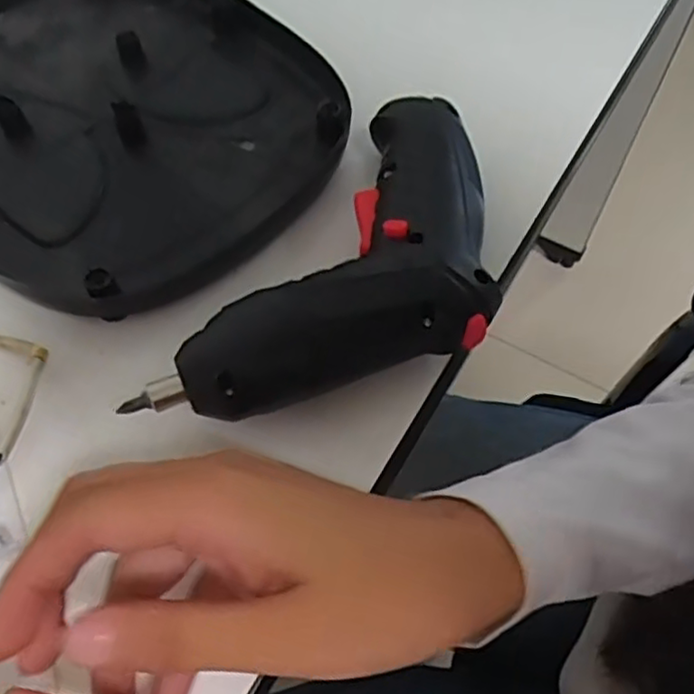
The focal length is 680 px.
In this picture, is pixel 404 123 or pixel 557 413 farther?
pixel 557 413

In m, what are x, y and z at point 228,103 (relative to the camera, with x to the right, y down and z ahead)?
(-0.059, -0.121, 0.343)

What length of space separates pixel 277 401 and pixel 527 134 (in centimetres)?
136.0

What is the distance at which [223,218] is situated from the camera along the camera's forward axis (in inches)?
11.99

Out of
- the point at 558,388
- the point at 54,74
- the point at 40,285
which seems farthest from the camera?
the point at 558,388

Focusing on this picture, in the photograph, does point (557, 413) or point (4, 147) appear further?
point (557, 413)

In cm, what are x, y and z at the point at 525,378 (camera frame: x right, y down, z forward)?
(29.1, 5.2, 110.9)

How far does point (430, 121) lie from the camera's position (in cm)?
29.8

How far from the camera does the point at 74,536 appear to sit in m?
0.17

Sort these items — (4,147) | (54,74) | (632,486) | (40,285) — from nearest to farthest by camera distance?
(632,486) → (40,285) → (4,147) → (54,74)

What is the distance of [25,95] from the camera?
34.5 cm

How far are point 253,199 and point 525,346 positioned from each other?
881 mm

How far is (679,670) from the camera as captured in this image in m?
0.28

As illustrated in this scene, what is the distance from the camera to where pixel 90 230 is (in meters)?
0.30

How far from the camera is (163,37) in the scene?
1.194ft

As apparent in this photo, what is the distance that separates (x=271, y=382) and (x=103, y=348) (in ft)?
0.28

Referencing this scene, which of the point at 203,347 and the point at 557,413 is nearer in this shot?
the point at 203,347

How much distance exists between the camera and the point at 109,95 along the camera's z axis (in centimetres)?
34.2

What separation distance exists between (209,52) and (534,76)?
3.639 feet

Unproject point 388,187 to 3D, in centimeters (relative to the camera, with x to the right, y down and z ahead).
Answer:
(1.7, -6.5, 28.1)

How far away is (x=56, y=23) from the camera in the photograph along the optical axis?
1.230 feet

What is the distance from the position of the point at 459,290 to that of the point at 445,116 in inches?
3.83
